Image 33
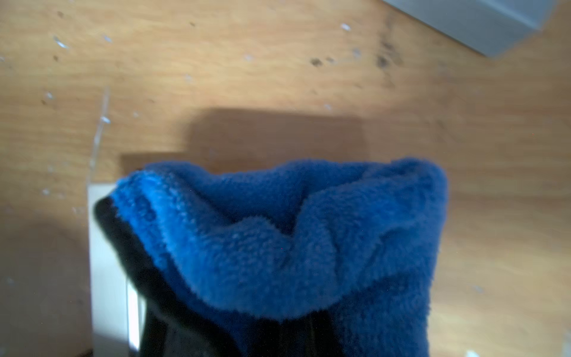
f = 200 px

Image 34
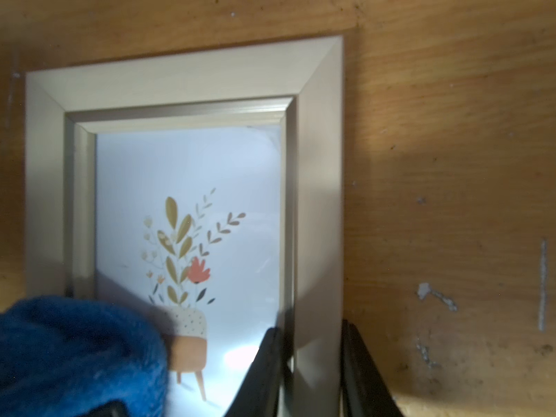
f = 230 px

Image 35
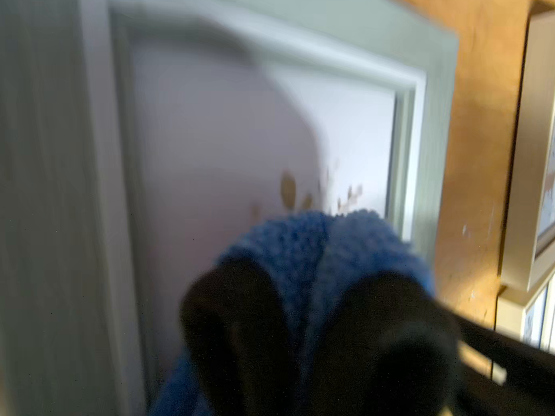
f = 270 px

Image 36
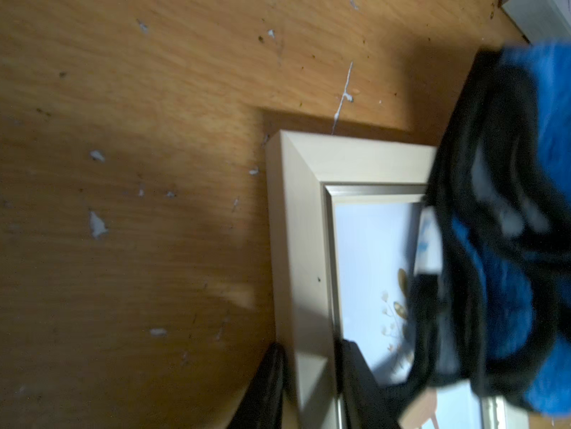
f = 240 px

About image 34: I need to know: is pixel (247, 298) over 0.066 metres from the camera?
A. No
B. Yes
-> B. Yes
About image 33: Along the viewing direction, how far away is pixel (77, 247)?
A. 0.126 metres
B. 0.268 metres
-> A. 0.126 metres
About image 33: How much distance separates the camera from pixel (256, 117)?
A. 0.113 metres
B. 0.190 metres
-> A. 0.113 metres
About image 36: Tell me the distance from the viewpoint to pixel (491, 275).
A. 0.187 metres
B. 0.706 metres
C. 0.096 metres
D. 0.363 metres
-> C. 0.096 metres
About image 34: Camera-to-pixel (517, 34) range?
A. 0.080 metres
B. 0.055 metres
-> A. 0.080 metres
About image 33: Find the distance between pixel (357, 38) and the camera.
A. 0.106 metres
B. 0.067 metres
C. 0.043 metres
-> A. 0.106 metres
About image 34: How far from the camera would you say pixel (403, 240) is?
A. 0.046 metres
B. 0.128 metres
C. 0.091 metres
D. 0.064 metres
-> C. 0.091 metres
